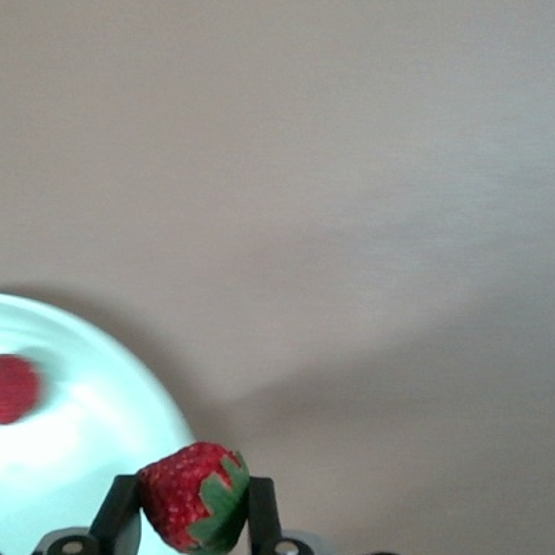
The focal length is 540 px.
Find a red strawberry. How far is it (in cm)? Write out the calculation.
Pixel: (192, 492)
Opposite edges: (178, 452), (226, 553)
Apparent size = √((226 - 178)² + (553 - 452)²) = 112 px
Real size ≈ 3.1 cm
Distance from the camera = focal length · real size / apparent size = 540 · 3.1 / 112 = 14.9 cm
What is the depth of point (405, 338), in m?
0.24
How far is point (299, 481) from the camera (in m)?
0.24
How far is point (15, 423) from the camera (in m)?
0.24
